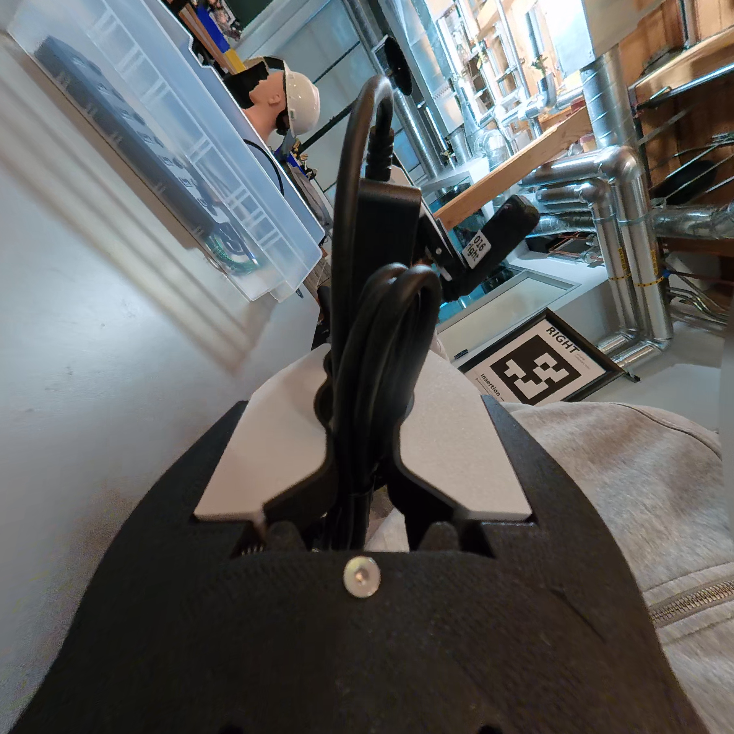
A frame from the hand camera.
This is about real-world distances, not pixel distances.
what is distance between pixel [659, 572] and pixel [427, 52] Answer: about 576.8 centimetres
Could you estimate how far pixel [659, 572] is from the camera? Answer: about 20.4 centimetres
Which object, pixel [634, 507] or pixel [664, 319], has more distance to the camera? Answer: pixel [664, 319]
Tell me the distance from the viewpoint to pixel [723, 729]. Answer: about 15.1 centimetres
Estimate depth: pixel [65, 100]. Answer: about 25.9 centimetres
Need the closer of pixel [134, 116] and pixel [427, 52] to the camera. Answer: pixel [134, 116]
